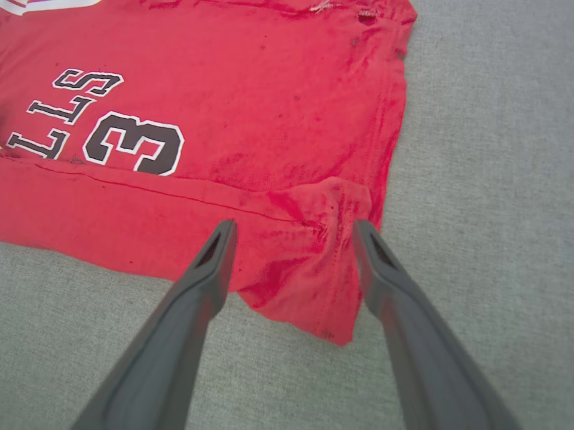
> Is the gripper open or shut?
The gripper is open.
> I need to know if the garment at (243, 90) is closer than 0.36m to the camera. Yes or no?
yes
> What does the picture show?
It shows a red garment with black and white lettering on a grey surface, with two dark gripper fingers in view.
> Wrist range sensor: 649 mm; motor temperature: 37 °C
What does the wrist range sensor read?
The wrist range sensor reads 649 mm.
